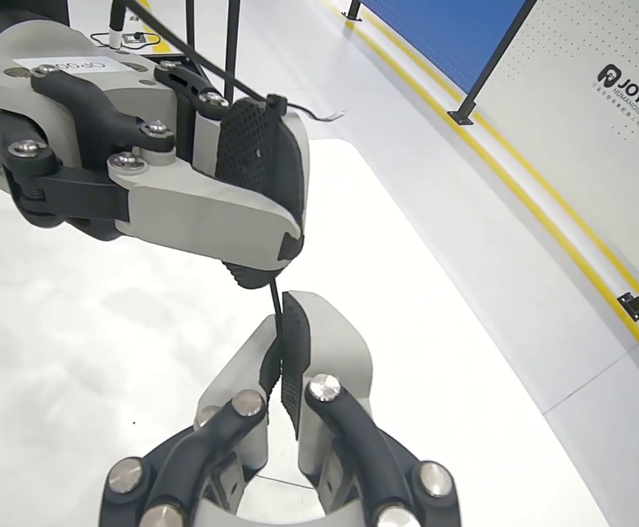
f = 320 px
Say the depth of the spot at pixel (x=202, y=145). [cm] Approximately 11.6 cm.
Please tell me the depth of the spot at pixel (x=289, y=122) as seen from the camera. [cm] Approximately 9.6 cm.
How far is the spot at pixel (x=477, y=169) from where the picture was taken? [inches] Approximately 75.1 in.
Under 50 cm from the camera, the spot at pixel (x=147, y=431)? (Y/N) Y.
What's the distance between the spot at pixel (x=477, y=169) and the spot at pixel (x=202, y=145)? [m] Approximately 2.061 m.
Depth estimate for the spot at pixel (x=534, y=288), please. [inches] Approximately 59.4 in.
